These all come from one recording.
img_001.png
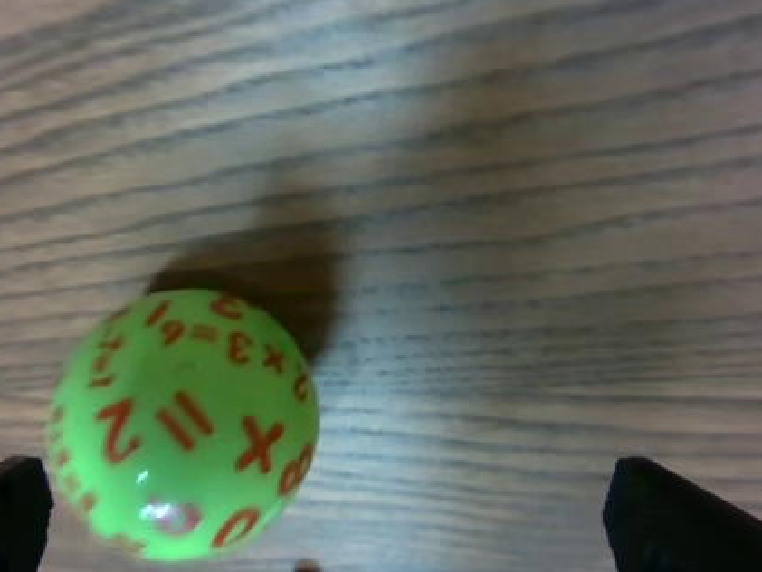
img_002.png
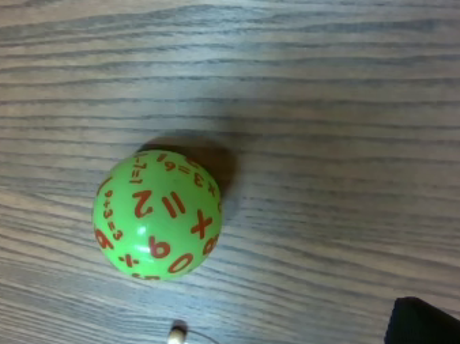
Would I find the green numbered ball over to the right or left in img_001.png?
Left.
